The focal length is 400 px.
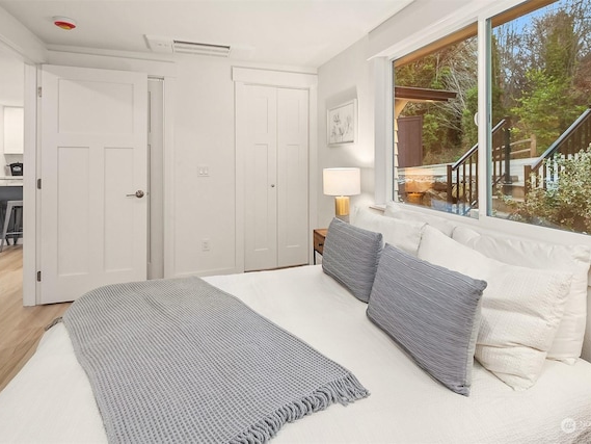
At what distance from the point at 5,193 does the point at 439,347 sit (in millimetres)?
7169

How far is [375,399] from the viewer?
1148 mm

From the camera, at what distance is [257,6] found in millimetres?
2754

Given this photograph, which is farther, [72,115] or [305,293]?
[72,115]

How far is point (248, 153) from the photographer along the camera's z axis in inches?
169

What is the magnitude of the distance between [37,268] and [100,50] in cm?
207

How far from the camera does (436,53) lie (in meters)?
2.68

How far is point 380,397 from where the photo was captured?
1.16m

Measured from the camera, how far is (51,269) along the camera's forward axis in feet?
11.8

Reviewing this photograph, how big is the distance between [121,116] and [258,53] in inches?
55.8

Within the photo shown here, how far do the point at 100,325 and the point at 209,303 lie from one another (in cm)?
47

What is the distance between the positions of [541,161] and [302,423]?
5.43 ft

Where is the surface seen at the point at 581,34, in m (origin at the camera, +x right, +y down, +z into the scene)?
(1.23, -0.80, 1.68)

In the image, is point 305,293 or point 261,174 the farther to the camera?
point 261,174

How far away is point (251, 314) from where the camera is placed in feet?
5.79

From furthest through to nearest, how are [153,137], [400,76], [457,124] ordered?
[153,137], [400,76], [457,124]

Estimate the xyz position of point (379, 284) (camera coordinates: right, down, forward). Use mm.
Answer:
(359, 266, 1682)

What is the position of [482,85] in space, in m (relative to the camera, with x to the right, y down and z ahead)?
(1.05, -0.76, 2.20)

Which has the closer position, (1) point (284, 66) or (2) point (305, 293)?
(2) point (305, 293)

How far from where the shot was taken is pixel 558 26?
1784mm

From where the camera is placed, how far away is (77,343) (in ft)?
4.88

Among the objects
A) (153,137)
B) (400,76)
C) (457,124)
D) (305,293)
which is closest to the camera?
(305,293)

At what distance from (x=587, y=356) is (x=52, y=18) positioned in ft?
12.6
